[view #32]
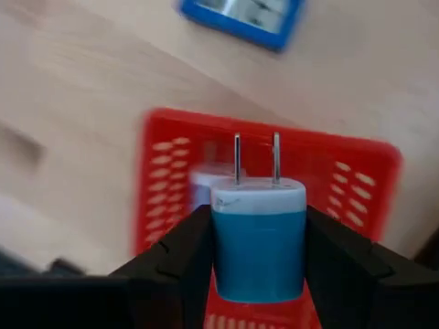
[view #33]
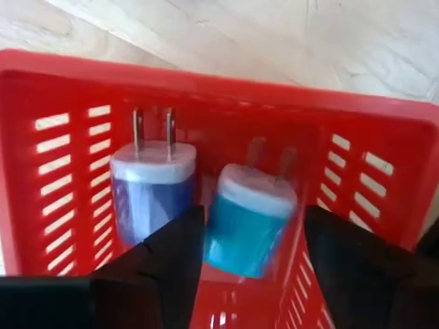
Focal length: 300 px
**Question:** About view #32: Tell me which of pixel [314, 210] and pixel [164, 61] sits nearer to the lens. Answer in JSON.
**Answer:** {"result": "pixel [314, 210]"}

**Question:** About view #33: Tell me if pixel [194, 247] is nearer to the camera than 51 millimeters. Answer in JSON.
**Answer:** {"result": false}

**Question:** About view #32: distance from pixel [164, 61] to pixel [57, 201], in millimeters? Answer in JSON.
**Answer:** {"result_mm": 122}

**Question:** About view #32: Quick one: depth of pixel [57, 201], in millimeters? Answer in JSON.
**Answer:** {"result_mm": 209}

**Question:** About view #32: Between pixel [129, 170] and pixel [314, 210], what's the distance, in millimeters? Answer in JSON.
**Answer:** {"result_mm": 137}

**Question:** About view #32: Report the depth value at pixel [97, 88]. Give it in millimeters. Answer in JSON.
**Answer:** {"result_mm": 191}

